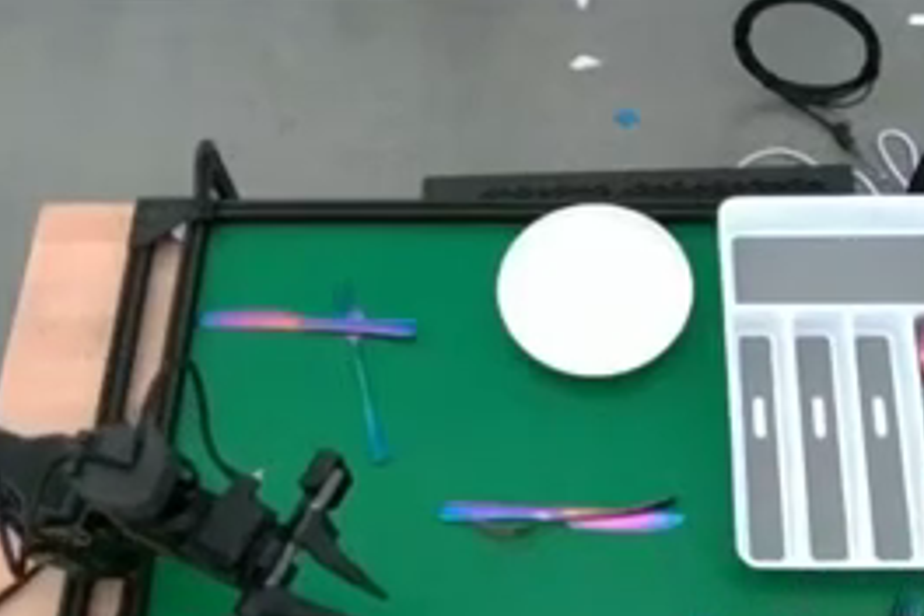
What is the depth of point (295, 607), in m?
0.79
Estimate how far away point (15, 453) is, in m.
0.81
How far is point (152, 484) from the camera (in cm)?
75.3
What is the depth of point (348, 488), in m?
0.88
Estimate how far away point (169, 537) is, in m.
0.81
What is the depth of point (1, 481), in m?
0.80
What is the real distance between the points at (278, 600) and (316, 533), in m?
0.05
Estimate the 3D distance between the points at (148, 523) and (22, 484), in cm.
10.6
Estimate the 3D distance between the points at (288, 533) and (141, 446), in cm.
12.4
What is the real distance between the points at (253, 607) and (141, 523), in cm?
9.8
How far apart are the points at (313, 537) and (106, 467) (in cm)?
14.8
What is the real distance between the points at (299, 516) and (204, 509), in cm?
6.7
